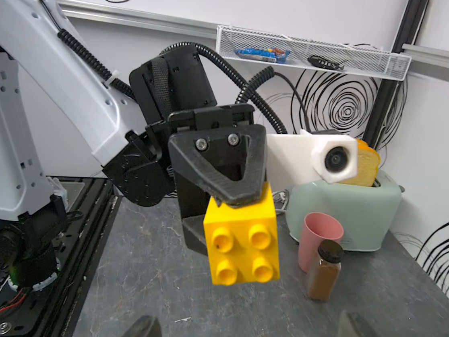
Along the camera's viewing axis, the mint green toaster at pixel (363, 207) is 569 mm out.
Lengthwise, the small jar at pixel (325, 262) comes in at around 113 mm.
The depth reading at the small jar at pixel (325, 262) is 474 mm.
